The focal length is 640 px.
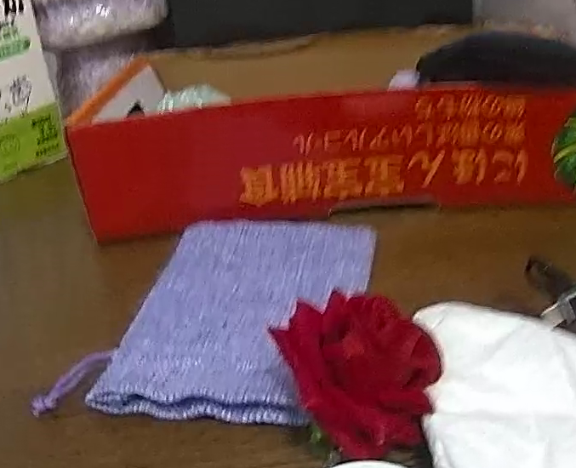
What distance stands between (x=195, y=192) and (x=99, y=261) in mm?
64

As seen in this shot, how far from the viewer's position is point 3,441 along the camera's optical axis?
0.212 meters

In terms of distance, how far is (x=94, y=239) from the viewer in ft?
1.196

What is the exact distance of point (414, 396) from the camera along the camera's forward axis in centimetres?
17.9

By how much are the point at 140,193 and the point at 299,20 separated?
0.264m

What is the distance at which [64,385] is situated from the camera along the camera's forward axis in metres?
0.229

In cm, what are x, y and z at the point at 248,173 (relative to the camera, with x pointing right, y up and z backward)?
(-2.0, 3.2, -33.3)

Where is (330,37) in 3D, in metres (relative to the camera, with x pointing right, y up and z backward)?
(0.037, 0.168, -0.524)

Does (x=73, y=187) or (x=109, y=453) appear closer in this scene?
(x=109, y=453)

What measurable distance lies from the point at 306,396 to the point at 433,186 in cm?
19.0

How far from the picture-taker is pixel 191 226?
13.10 inches

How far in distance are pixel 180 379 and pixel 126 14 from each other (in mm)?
388

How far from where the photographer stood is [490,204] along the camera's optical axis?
1.131 feet

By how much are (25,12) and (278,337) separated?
0.424m

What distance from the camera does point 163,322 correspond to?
25.6cm

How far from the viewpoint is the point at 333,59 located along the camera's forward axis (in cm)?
53.0

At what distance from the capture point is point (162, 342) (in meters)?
0.243

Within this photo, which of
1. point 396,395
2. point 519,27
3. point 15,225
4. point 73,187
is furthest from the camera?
point 519,27

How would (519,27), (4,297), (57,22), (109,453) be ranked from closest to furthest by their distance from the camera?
(109,453)
(4,297)
(57,22)
(519,27)

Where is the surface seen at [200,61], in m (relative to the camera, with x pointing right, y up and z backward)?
(-0.072, 0.150, -0.529)

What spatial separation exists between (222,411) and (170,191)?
15.9 centimetres

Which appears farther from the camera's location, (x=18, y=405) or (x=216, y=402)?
(x=18, y=405)

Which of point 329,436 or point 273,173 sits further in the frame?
point 273,173
